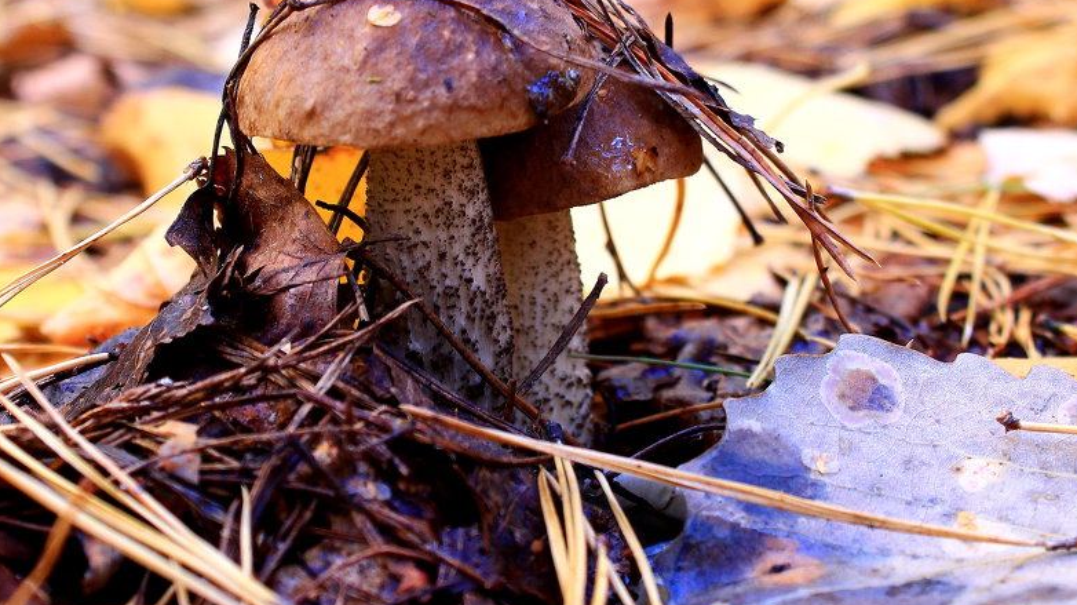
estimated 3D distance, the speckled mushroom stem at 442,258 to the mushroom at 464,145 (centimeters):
2
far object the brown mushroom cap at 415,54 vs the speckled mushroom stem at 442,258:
speckled mushroom stem
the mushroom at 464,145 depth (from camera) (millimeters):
237
